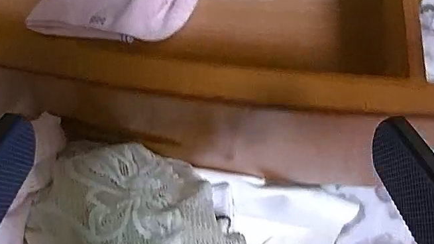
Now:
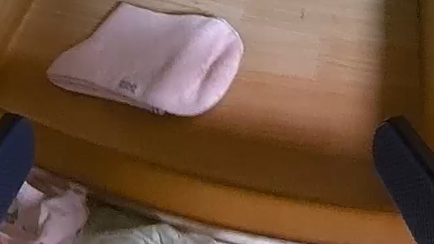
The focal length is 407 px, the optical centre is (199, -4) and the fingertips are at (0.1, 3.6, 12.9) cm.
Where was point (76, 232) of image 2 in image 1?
[54, 156]
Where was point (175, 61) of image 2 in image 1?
out of view
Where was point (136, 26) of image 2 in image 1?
out of view
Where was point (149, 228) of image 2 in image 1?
[121, 146]
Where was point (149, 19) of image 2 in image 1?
out of view
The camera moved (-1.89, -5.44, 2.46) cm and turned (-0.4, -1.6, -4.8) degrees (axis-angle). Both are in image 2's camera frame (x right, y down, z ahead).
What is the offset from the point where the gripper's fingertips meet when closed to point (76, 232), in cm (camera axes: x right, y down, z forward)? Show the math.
In image 1: (54, 156)
Lens distortion: too large to triangulate
Depth ≈ 22.0 cm
Right of the camera ≈ -7.9 cm
Down from the camera ≈ 15.0 cm
Offset = (right, down, depth) - fingertips = (-7.9, 15.0, 22.0) - (0.1, 3.6, 12.9) = (-8.0, 11.4, 9.1) cm
Between the fingers? no
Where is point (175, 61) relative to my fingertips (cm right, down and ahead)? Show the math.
In image 1: out of view, so can't triangulate
Depth ≈ 28.2 cm
Right of the camera = (x - centre x) × depth / focal length = (175 - 199) × 28.2 / 407 = -1.7 cm
Down from the camera = (y - centre y) × depth / focal length = (61 - (-4)) × 28.2 / 407 = 4.5 cm
Offset = (right, down, depth) - fingertips = (-1.7, 4.5, 28.2) - (0.1, 3.6, 12.9) = (-1.8, 0.9, 15.3) cm
Between the fingers? no
